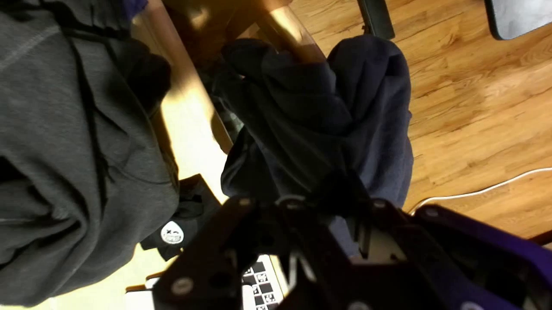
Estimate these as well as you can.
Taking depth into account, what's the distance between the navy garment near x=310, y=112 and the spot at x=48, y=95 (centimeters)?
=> roughly 19.8 cm
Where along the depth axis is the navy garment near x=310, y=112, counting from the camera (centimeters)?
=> roughly 17.4 cm
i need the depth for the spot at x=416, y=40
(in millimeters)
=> roughly 1127 mm
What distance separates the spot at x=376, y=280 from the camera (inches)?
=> roughly 3.4 in
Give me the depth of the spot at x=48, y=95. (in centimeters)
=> roughly 23.4 cm
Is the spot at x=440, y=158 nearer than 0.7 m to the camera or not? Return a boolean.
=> false
